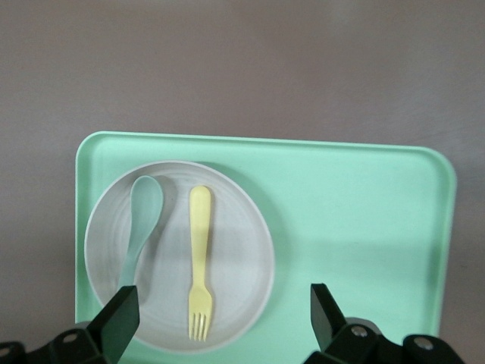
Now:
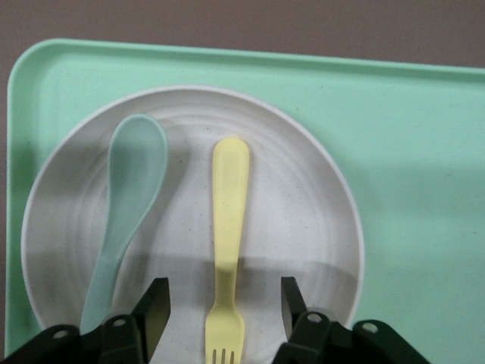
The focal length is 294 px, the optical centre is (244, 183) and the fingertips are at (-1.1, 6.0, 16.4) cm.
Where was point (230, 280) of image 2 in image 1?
[201, 271]
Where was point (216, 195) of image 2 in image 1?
[191, 220]
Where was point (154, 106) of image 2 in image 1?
[155, 169]
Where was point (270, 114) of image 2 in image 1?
[218, 175]
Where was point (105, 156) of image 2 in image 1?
[129, 197]
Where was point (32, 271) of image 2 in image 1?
[90, 262]
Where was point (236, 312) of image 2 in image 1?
[206, 290]
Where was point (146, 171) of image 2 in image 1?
[151, 206]
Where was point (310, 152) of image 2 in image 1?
[242, 196]
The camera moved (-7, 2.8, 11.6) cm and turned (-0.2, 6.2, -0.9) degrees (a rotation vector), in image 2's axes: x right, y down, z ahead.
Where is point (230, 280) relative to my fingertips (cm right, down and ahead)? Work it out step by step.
Match in image 1: (201, 271)
Lens distortion: small
Corrected for the turn = (201, 271) rotated by (0.2, -6.2, 0.9) degrees = (167, 271)
Shift in x = 167 - 230 = -63 px
Pixels from centre = 167 - 244 = -77 px
Depth = (focal length · move right - pixels from centre · move ahead) / shift = (294 · (-7) - (-77) · 11.6) / (-63) = (-2058 - (-893.2)) / (-63) = -1164.8 / (-63) = 18.5 cm
Right of the camera = (x - centre x) · depth / focal length = (230 - 244) · 18.5 / 294 = -0.9 cm
Down from the camera = (y - centre y) · depth / focal length = (280 - 183) · 18.5 / 294 = 6.1 cm
Offset = (right, down, depth) - fingertips = (-0.9, 6.1, 18.5) - (-1.1, 6.0, 16.4) = (0.2, 0.1, 2.1) cm
Is that point where the fingertips would close? no
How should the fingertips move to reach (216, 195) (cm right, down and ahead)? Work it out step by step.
Match in image 1: (191, 220)
Lens distortion: small
Corrected for the turn = (191, 220) rotated by (0.2, -6.2, 0.9) degrees = (157, 219)
Shift in x = 157 - 216 = -59 px
Pixels from centre = 157 - 244 = -87 px
Depth = (focal length · move right - pixels from centre · move ahead) / shift = (294 · (-7) - (-87) · 11.6) / (-59) = (-2058 - (-1009.2)) / (-59) = -1048.8 / (-59) = 17.8 cm
Right of the camera = (x - centre x) · depth / focal length = (216 - 244) · 17.8 / 294 = -1.7 cm
Down from the camera = (y - centre y) · depth / focal length = (195 - 183) · 17.8 / 294 = 0.7 cm
Offset = (right, down, depth) - fingertips = (-1.7, 0.7, 17.8) - (-1.1, 6.0, 16.4) = (-0.6, -5.3, 1.4) cm
Is that point where the fingertips would close? no
